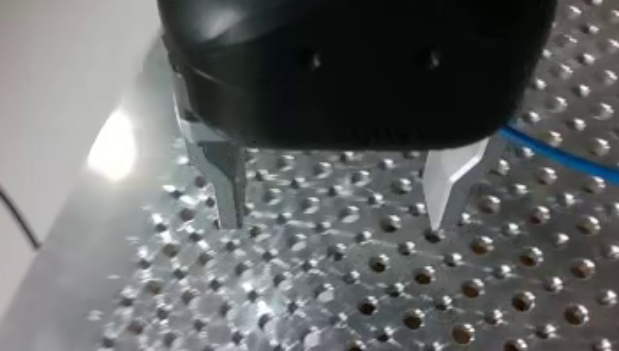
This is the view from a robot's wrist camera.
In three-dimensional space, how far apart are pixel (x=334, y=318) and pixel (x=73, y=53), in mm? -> Roughly 247 mm.
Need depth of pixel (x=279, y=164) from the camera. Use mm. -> Close to 274 mm.
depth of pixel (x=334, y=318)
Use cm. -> 23.3 cm, roughly.
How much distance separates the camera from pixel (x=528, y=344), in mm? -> Somewhere near 215 mm.
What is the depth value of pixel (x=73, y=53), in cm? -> 35.0 cm or so.
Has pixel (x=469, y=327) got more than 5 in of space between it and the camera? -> Yes
